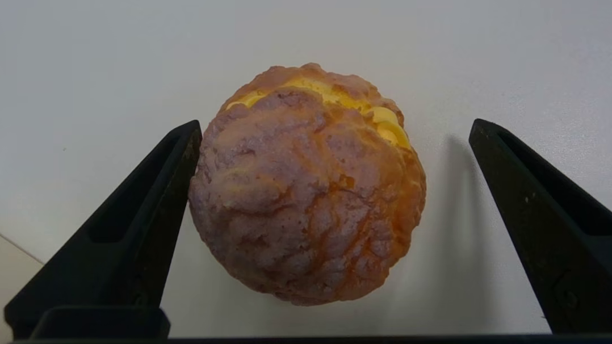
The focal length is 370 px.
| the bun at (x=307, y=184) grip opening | 6 centimetres |
